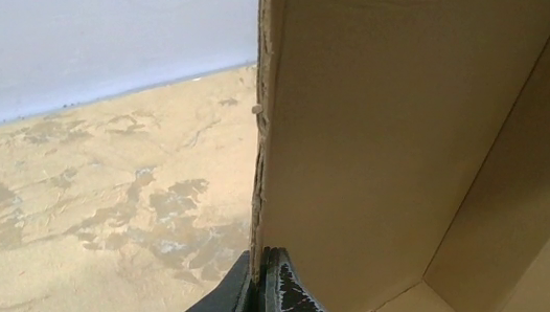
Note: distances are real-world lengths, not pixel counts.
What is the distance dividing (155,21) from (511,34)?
18.36 inches

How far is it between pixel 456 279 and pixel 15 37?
485 mm

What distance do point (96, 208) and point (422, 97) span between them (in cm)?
31.7

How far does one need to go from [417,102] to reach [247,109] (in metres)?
0.39

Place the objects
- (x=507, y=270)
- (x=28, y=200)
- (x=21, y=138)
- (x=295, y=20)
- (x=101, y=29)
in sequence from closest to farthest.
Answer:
(x=295, y=20) < (x=507, y=270) < (x=28, y=200) < (x=21, y=138) < (x=101, y=29)

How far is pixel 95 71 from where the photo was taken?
0.55m

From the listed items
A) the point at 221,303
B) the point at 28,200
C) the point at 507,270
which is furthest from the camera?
the point at 28,200

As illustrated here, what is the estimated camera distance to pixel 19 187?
1.345ft

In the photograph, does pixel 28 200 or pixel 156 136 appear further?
pixel 156 136

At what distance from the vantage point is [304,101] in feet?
0.45

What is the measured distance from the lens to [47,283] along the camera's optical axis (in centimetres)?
33.4

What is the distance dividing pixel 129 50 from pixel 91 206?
0.794 feet

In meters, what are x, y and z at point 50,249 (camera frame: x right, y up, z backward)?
(-0.179, -0.075, -0.359)

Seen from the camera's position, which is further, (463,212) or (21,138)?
(21,138)

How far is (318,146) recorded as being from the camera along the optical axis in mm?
153

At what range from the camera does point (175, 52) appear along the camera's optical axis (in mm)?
607

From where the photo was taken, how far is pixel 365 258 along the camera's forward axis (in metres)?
0.24

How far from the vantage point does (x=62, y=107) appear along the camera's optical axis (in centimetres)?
54.8

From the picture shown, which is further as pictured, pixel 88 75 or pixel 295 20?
pixel 88 75

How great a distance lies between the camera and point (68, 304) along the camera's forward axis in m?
0.32

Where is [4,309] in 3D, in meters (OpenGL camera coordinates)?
(-0.190, -0.108, -0.313)

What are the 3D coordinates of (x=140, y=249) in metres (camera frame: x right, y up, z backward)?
(-0.110, -0.077, -0.368)

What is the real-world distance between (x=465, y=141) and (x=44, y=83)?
1.546ft
